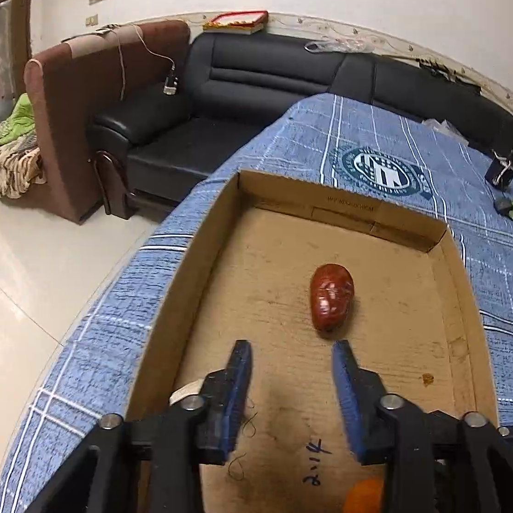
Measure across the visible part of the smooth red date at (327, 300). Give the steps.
Actual span ~ 2.8 cm
Endpoints: (309, 300), (352, 302)
Apparent span = sqrt((352 - 309)**2 + (302 - 300)**2) = 43 px
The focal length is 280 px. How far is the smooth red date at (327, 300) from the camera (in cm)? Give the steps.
Depth = focal length * actual span / apparent span = 280 * 2.8 / 43 = 18.2 cm
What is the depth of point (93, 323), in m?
0.161
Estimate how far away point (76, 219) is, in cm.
114.0
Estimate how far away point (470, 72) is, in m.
0.970
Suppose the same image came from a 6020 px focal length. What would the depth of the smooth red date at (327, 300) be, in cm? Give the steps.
Depth = focal length * actual span / apparent span = 6020 * 2.8 / 43 = 392.0 cm
